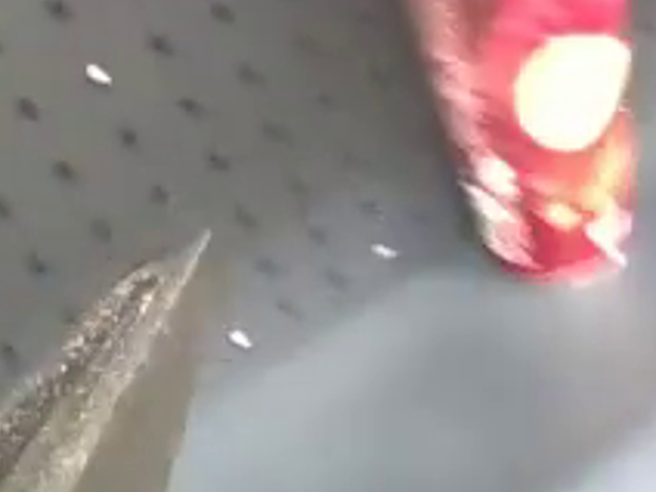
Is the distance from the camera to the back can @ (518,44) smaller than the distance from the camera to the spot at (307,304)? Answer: yes
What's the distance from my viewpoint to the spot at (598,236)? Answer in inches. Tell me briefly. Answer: The depth of the spot at (598,236) is 16.4 inches.
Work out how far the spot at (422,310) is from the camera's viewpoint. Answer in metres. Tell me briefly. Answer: The range from the camera to the spot at (422,310) is 0.435 metres.
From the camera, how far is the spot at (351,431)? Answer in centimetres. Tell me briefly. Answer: The spot at (351,431) has a depth from the camera of 38.6 centimetres.
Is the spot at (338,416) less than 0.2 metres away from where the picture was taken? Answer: no
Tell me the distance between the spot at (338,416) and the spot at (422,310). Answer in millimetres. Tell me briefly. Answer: The distance of the spot at (338,416) from the spot at (422,310) is about 66 millimetres.
